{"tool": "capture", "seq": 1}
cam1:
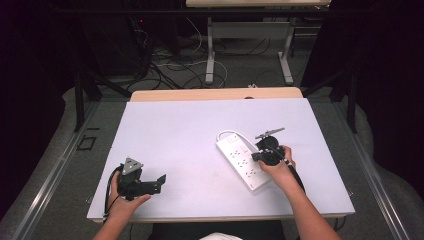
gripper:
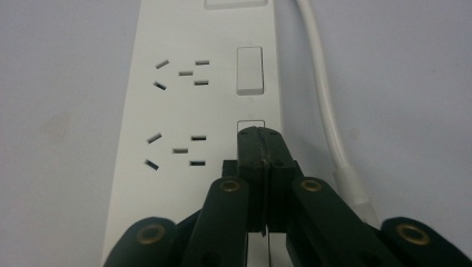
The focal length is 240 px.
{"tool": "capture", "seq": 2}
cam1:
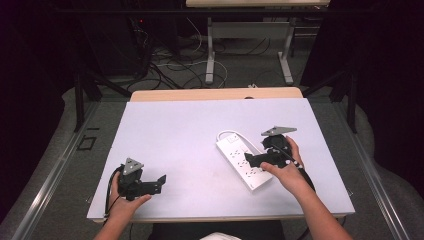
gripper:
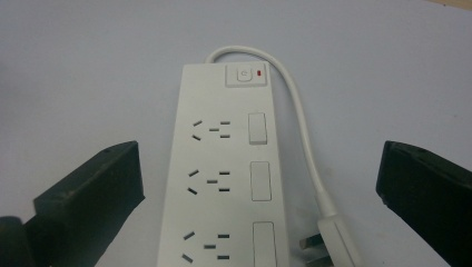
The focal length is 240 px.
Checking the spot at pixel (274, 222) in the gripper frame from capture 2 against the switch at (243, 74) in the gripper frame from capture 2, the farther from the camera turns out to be the switch at (243, 74) in the gripper frame from capture 2.
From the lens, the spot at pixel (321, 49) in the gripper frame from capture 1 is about 135 mm away.
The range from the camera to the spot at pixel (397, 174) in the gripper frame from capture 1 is 130 mm.
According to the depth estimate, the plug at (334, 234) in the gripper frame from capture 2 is 148 mm from the camera.
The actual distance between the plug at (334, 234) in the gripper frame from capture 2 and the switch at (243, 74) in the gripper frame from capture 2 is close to 149 mm.
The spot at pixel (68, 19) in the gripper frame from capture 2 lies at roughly 325 mm from the camera.
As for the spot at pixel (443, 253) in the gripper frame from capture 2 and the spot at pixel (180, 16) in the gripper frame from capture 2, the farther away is the spot at pixel (180, 16) in the gripper frame from capture 2.
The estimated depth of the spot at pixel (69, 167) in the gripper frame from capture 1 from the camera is 150 mm.
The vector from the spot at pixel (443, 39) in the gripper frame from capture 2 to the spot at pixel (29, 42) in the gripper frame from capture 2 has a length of 497 mm.
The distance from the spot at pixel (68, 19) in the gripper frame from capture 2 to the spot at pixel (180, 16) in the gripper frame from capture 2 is 157 mm.
